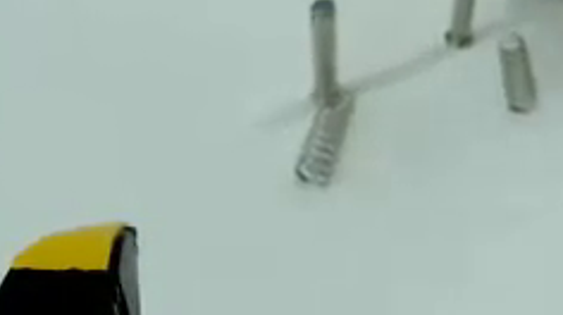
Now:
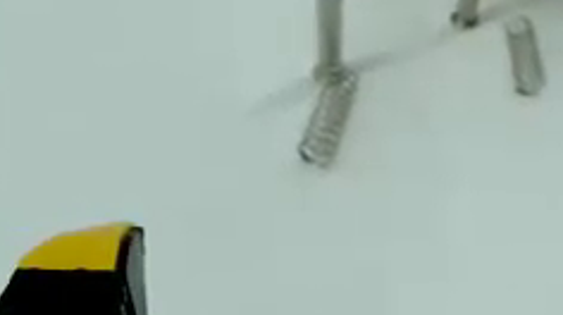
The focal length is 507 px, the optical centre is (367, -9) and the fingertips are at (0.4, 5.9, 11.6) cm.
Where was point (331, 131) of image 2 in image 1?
[328, 151]
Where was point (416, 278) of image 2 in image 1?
[412, 291]
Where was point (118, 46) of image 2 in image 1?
[120, 70]
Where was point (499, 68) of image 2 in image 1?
[493, 85]
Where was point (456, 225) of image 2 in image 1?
[451, 239]
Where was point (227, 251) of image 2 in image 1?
[227, 267]
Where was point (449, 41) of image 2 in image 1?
[443, 60]
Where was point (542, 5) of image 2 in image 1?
[536, 23]
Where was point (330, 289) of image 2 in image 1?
[327, 303]
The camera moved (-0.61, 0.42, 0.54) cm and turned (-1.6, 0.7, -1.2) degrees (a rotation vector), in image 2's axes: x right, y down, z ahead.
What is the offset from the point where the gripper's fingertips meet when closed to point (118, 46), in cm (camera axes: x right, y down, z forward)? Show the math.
Same point in image 1: (120, 70)
Lens distortion: too large to triangulate
Depth: about 26.2 cm
Right of the camera: about -14.2 cm
Down from the camera: about 3.1 cm
From the fingertips = (right, down, depth) - fingertips = (-14.2, 3.1, 26.2) - (0.4, 5.9, 11.6) = (-14.6, -2.8, 14.6) cm
Is that point where the fingertips would close? no
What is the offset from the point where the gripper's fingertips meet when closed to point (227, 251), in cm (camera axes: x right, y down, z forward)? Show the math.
Same point in image 1: (227, 267)
Lens distortion: too large to triangulate
Depth: about 16.9 cm
Right of the camera: about -5.3 cm
Down from the camera: about 9.9 cm
From the fingertips = (right, down, depth) - fingertips = (-5.3, 9.9, 16.9) - (0.4, 5.9, 11.6) = (-5.7, 4.0, 5.3) cm
Is that point where the fingertips would close? no
